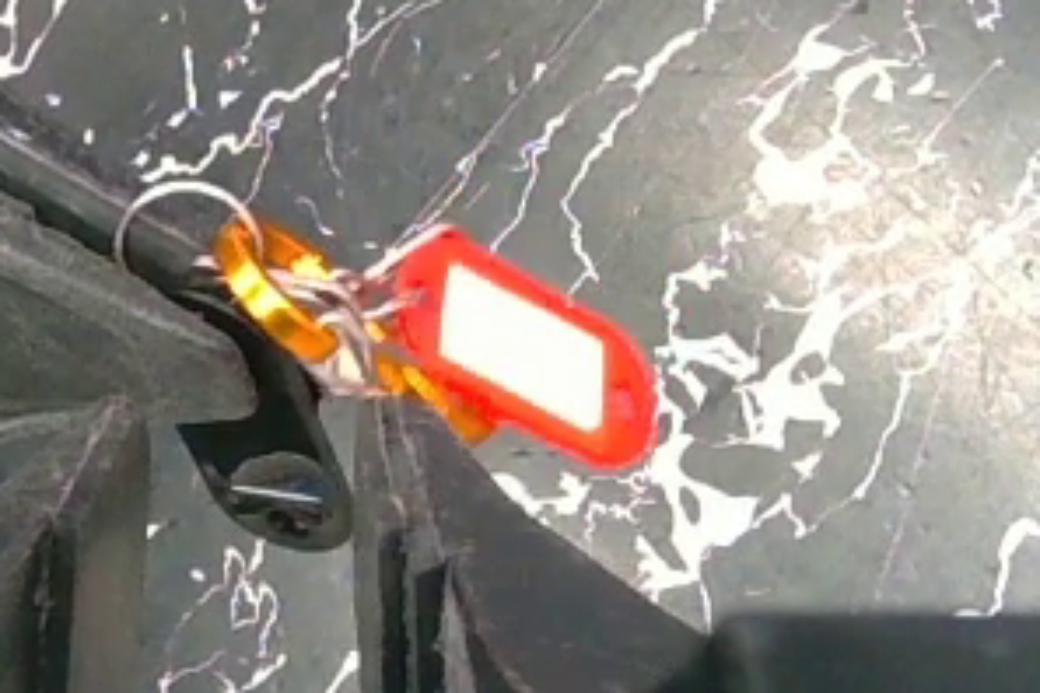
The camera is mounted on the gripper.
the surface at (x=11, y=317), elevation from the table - 19.7 centimetres
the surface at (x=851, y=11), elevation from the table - 0.0 centimetres
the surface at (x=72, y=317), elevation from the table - 19.6 centimetres
